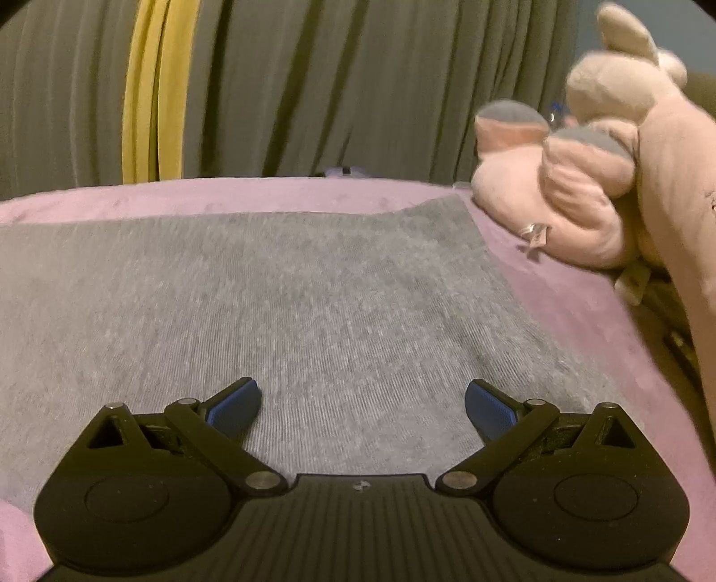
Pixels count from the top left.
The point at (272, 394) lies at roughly 14.8 cm from the camera.
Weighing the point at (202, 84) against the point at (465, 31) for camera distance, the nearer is the point at (202, 84).
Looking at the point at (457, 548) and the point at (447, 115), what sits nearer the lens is the point at (457, 548).
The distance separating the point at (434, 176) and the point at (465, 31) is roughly 59.4 cm.
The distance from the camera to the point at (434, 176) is 112.9 cm.
